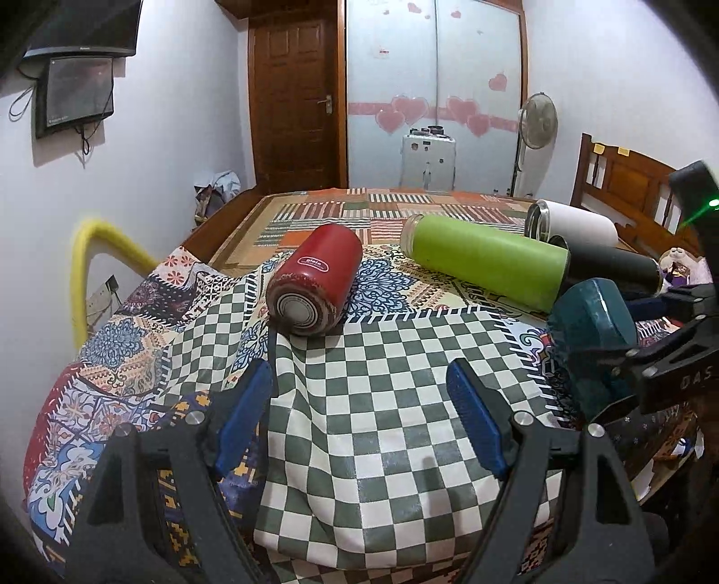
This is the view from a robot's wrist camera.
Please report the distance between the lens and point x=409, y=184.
5.7 feet.
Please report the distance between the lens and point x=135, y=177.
3.0 feet.
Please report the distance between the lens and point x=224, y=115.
5.8 feet.
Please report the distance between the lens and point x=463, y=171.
6.6 feet.
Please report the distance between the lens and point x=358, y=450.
0.4 feet.
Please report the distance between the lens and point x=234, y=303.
0.9 feet.
